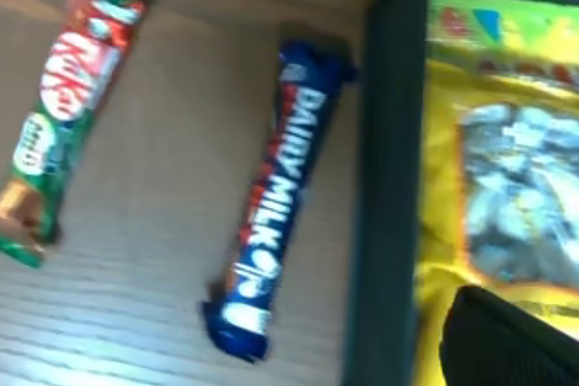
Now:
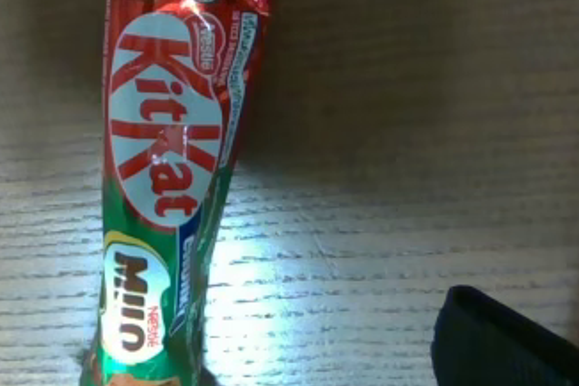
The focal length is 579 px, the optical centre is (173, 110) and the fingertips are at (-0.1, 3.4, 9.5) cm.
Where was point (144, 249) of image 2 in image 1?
[43, 122]
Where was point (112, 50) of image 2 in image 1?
[56, 44]
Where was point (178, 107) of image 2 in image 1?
[76, 72]
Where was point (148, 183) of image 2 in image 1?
[56, 98]
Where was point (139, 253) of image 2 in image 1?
[40, 122]
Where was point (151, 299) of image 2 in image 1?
[42, 145]
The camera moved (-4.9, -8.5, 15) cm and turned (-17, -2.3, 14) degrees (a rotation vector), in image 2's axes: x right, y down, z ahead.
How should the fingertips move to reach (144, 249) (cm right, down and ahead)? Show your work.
Same point in image 1: (43, 122)
Lens distortion: small
Corrected for the turn = (43, 122) rotated by (17, 2.3, -14) degrees = (49, -22)
Disparity in y = -22 - 249 = -271 px
Pixels from centre = -22 - 110 = -132 px
Depth = (focal length * move down - pixels from centre * move ahead) / disparity = (579 * (-8.5) - (-132) * 15) / (-271) = (-4921.5 - (-1980)) / (-271) = -2941.5 / (-271) = 10.9 cm
Right of the camera = (x - centre x) * depth / focal length = (144 - 173) * 10.9 / 579 = -0.5 cm
Down from the camera = (y - centre y) * depth / focal length = (249 - 110) * 10.9 / 579 = 2.6 cm
Offset = (right, down, depth) - fingertips = (-0.5, 2.6, 10.9) - (-0.1, 3.4, 9.5) = (-0.4, -0.8, 1.4) cm
Between the fingers? maybe
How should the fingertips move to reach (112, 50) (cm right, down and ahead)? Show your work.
Same point in image 1: (56, 44)
Lens distortion: small
Corrected for the turn = (56, 44) rotated by (17, 2.3, -14) degrees = (37, -108)
Disparity in y = -108 - 50 = -158 px
Pixels from centre = -108 - 110 = -218 px
Depth = (focal length * move down - pixels from centre * move ahead) / disparity = (579 * (-8.5) - (-218) * 15) / (-158) = (-4921.5 - (-3270)) / (-158) = -1651.5 / (-158) = 10.5 cm
Right of the camera = (x - centre x) * depth / focal length = (112 - 173) * 10.5 / 579 = -1.1 cm
Down from the camera = (y - centre y) * depth / focal length = (50 - 110) * 10.5 / 579 = -1.1 cm
Offset = (right, down, depth) - fingertips = (-1.1, -1.1, 10.5) - (-0.1, 3.4, 9.5) = (-1.0, -4.5, 1.0) cm
Between the fingers? no
